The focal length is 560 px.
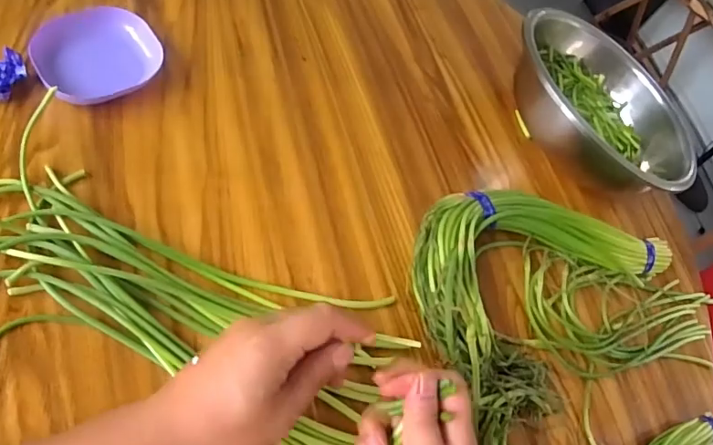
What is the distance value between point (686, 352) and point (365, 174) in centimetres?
51.0

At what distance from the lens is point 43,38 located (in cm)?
50.5

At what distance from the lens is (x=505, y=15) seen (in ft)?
3.152

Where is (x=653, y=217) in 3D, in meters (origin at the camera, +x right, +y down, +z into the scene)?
(0.473, -0.017, 0.813)

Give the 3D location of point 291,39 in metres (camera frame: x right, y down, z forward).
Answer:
(-0.079, -0.223, 0.657)

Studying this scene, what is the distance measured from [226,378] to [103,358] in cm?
13.9

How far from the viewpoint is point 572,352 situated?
56.6 centimetres

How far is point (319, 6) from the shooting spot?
722 mm

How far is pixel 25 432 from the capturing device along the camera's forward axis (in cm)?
32.3

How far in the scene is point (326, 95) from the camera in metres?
0.622

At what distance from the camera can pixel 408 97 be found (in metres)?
0.685

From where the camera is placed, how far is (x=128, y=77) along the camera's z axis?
50.7 cm

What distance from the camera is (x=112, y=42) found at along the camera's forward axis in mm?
519

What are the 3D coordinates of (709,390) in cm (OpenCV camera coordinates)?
(50.8, 23.0, 66.4)
